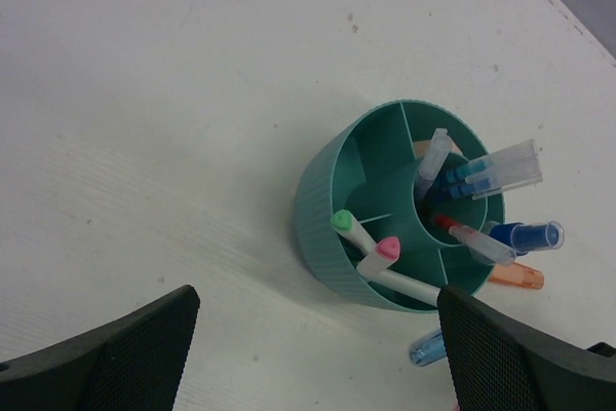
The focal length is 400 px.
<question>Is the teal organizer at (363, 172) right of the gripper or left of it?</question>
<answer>right</answer>
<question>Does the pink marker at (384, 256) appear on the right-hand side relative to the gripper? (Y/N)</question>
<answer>Y</answer>
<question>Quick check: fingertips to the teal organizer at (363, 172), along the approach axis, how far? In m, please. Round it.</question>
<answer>about 0.19 m</answer>
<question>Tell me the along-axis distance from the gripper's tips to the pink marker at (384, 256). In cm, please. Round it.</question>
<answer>about 6 cm</answer>
